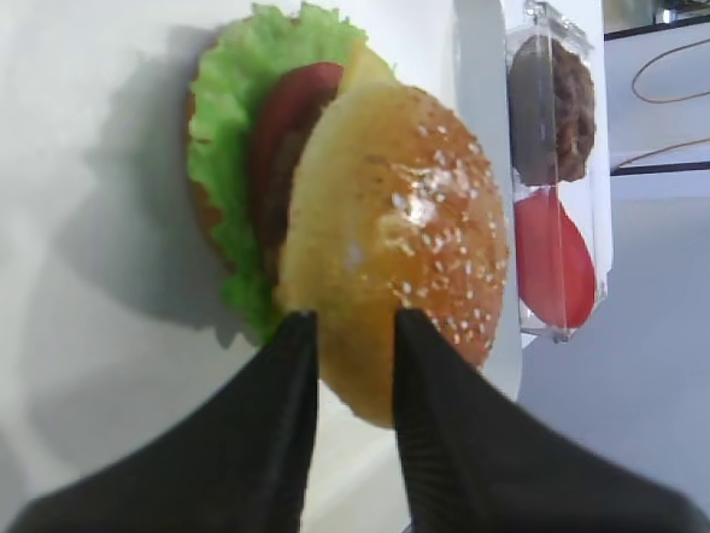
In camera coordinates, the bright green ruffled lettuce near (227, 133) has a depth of 14.8 centimetres.
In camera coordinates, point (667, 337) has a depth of 152.9 centimetres.
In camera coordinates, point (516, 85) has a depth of 32.8 centimetres.
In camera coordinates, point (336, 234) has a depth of 12.9 centimetres.
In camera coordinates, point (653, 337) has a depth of 154.7 centimetres.
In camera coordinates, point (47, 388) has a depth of 13.4 centimetres.
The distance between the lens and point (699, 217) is 146.6 centimetres.
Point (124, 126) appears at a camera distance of 14.8 centimetres.
